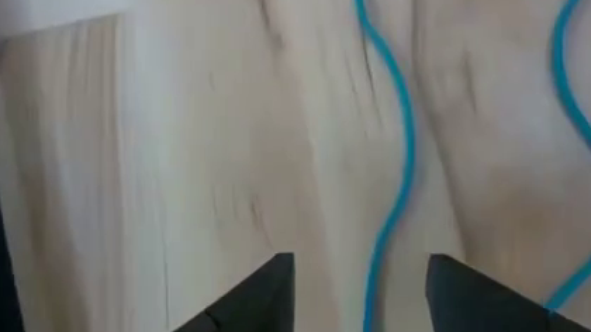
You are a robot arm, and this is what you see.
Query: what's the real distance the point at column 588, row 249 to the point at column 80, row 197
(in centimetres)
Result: 14.2 centimetres.
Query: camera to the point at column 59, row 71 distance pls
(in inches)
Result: 5.5 inches.
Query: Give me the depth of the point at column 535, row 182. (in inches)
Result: 4.5 inches.
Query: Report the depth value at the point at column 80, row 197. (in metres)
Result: 0.139 metres.
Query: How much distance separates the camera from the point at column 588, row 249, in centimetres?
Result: 11.1 centimetres.
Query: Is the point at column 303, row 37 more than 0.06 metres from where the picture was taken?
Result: Yes.
